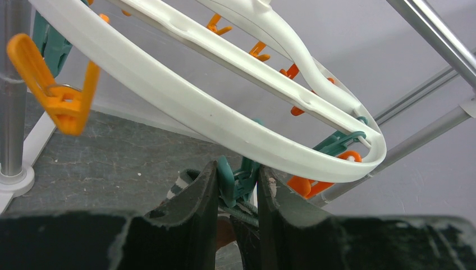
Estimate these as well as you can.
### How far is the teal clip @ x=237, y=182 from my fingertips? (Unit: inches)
0.5

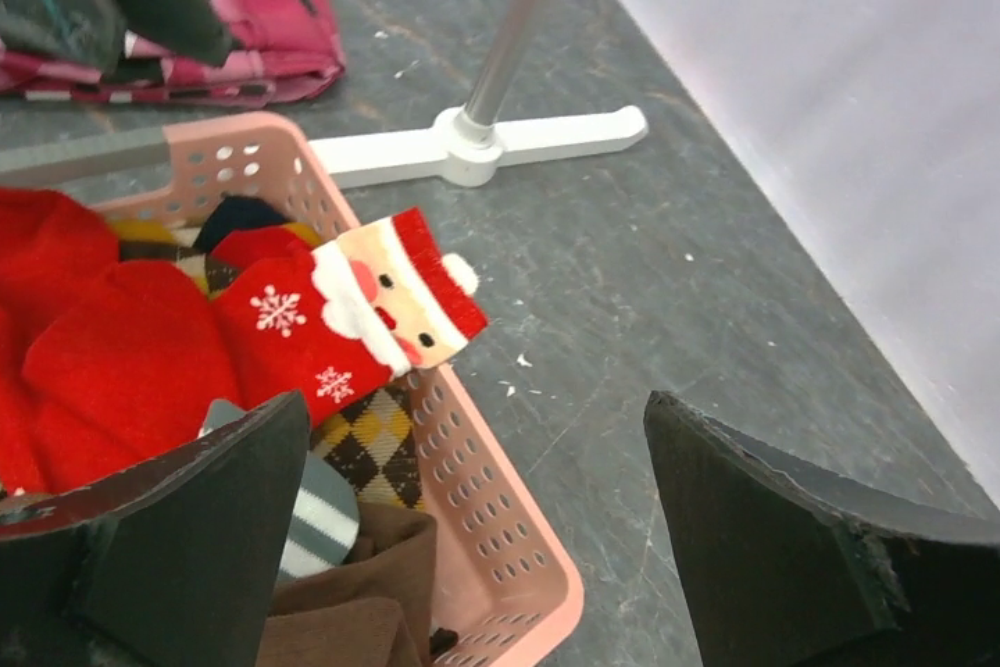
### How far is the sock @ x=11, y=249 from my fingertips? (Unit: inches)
9.3

